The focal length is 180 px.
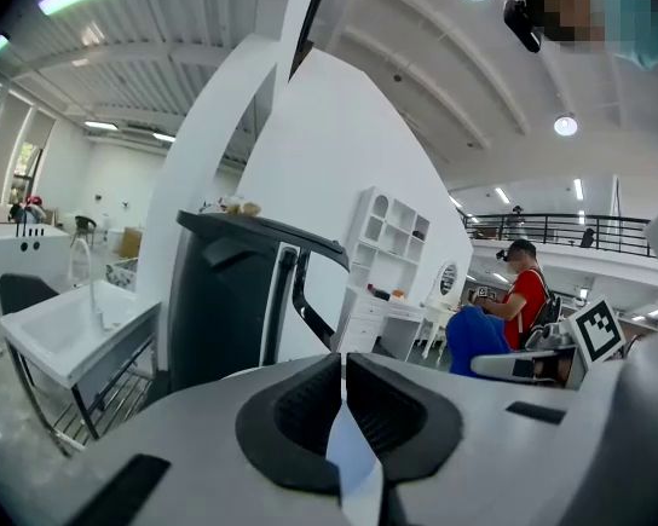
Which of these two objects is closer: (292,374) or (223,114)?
(292,374)

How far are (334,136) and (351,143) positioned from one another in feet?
0.751

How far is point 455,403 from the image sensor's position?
0.151 ft

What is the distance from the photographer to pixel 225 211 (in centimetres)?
75.6

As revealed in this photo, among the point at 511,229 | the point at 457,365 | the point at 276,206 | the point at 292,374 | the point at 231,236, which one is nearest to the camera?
the point at 292,374

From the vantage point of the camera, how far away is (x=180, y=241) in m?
0.857

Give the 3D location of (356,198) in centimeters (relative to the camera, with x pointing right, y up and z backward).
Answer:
(32.8, 78.8, -215.0)

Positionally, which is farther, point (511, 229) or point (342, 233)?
point (511, 229)

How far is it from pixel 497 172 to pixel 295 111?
5573 millimetres

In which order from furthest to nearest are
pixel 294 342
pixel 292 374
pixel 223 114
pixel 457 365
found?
pixel 223 114 > pixel 294 342 > pixel 457 365 > pixel 292 374

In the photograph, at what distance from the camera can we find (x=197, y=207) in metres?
0.926

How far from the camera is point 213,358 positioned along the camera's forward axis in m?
0.540

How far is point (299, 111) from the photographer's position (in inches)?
71.08

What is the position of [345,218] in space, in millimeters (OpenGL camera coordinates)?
(193, 539, -2149)

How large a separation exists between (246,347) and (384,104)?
3195 millimetres

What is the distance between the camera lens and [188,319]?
1.690ft

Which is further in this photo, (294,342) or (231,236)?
(294,342)

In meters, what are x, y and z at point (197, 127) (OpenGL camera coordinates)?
(-0.755, 0.765, -0.781)

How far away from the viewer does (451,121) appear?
3.667m

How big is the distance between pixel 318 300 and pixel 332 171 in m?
1.802

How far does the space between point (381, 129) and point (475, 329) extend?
2.775m

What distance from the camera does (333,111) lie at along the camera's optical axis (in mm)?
1907

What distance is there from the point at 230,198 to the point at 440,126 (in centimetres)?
604.2
